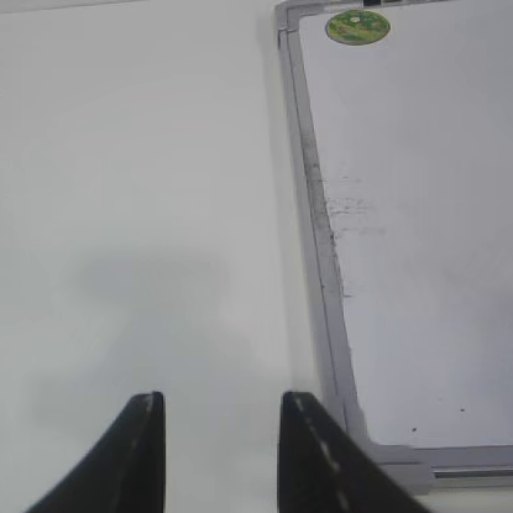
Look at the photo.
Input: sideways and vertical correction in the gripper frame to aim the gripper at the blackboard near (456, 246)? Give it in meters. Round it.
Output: right by 0.15 meters and down by 0.04 meters
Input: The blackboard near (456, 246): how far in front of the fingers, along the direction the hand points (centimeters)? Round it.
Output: approximately 26 centimeters
